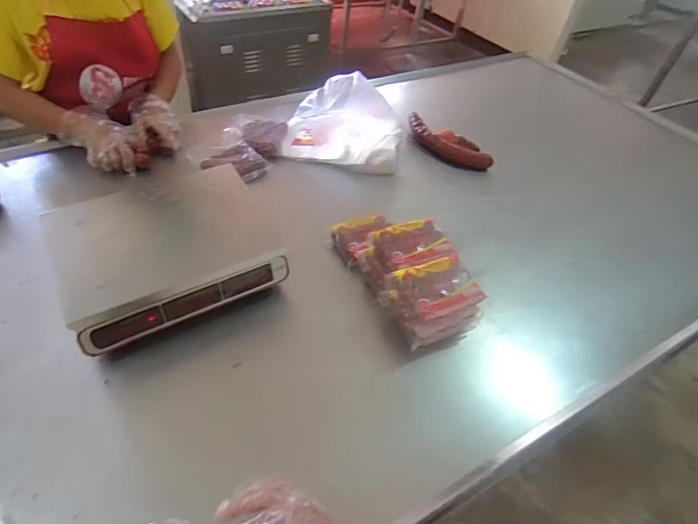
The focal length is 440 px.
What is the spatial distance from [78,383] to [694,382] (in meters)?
2.011

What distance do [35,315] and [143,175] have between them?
0.418 metres

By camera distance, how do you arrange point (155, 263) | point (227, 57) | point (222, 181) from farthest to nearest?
point (227, 57) → point (222, 181) → point (155, 263)

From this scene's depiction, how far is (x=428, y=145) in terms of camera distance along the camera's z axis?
115.3 cm

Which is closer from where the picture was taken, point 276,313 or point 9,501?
point 9,501

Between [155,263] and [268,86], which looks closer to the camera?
[155,263]

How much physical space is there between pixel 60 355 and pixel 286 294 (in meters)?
0.377

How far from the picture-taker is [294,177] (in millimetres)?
1001

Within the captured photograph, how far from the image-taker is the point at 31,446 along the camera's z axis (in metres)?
0.555

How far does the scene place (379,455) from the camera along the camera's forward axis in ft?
2.407

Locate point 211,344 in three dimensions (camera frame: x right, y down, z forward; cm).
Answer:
(-23.0, 13.8, 71.3)

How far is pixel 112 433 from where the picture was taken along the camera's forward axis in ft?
1.939

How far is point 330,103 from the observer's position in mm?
1082

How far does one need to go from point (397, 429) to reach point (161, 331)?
1.400 feet

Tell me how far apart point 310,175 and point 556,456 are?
118.6 cm

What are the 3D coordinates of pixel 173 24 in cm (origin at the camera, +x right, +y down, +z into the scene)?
(-45.9, -61.8, 111.0)

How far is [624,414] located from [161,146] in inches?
64.29

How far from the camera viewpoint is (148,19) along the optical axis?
1.044 m

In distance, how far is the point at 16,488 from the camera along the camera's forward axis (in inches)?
20.44

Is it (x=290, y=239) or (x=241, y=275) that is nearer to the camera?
(x=241, y=275)

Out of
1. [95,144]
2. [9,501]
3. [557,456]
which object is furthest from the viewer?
[557,456]

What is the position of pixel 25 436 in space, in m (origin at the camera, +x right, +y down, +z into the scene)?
(-0.438, 0.236, 0.562)

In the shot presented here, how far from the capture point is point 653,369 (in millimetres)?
1675
